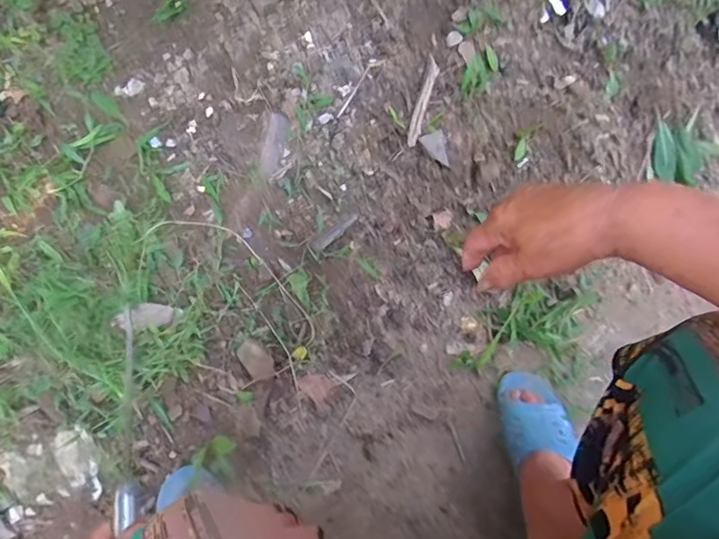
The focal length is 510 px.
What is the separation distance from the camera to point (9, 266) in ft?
1.957

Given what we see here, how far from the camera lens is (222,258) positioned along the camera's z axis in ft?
2.180

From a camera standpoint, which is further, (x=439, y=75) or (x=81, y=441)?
(x=439, y=75)

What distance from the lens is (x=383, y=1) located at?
73.9cm

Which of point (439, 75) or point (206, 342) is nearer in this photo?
point (206, 342)

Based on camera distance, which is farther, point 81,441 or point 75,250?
point 75,250

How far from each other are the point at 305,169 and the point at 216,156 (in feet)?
0.414

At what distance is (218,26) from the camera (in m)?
0.721

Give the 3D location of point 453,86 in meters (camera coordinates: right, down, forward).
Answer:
(0.133, -0.262, 0.741)

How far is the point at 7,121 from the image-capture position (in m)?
0.738

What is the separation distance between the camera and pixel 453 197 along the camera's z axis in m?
0.752

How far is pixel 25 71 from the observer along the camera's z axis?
2.529 ft

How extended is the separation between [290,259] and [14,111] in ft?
1.601

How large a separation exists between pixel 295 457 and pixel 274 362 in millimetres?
126

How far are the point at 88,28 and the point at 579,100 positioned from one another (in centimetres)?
77.2

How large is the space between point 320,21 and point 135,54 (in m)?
0.296

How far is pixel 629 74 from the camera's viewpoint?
2.839ft

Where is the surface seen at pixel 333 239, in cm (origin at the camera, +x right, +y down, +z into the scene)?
(-3.6, -4.1, 68.3)

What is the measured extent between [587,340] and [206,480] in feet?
1.832

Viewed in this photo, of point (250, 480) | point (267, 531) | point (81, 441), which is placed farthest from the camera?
point (250, 480)

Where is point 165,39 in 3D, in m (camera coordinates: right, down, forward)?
(-0.297, -0.351, 0.765)

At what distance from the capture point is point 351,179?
707mm

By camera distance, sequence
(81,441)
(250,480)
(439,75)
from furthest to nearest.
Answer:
1. (439,75)
2. (250,480)
3. (81,441)
